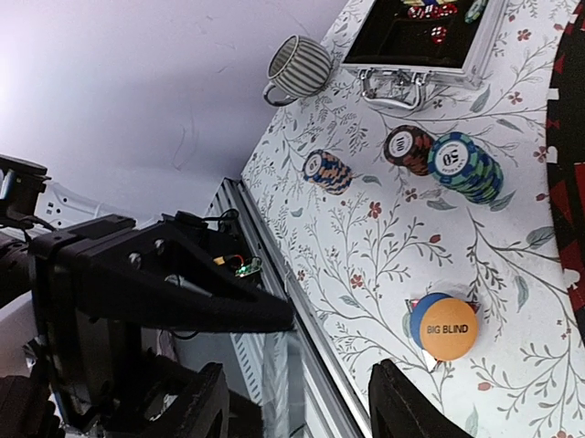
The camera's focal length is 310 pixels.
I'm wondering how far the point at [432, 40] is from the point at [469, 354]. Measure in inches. 13 inches.
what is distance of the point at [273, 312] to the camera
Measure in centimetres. 11 centimetres.
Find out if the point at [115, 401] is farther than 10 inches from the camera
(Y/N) N.
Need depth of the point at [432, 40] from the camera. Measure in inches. 11 inches.
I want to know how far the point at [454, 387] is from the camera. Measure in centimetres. 20 centimetres.
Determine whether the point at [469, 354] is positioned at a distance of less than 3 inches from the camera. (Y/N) N.
